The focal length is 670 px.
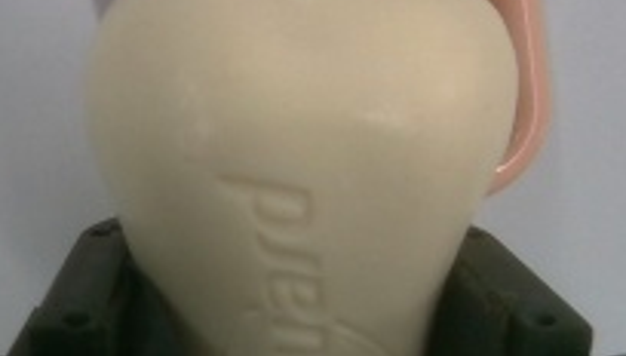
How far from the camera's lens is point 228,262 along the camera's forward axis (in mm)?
78

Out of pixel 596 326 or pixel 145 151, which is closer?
pixel 145 151

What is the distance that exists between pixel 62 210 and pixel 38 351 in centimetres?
10.9

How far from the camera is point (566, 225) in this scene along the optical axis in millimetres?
210

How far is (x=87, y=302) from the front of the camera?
7.3 centimetres

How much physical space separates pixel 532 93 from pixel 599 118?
0.03 metres

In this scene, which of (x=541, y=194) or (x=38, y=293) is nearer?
(x=38, y=293)

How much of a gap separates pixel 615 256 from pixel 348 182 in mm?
167

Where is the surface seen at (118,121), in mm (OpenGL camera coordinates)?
(-23, 7, -76)

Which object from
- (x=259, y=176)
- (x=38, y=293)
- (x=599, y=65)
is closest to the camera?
(x=259, y=176)

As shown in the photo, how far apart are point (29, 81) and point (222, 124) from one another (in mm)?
109

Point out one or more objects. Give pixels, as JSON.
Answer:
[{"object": "tray", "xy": [504, 23]}]

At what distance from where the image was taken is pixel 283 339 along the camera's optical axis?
0.08 m

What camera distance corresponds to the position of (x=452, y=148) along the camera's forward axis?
7.8 cm

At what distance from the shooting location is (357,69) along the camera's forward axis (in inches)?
2.93

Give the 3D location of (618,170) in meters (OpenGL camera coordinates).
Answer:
(0.089, 0.002, -0.211)

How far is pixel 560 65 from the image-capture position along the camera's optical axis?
200 mm

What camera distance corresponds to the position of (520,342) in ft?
0.25
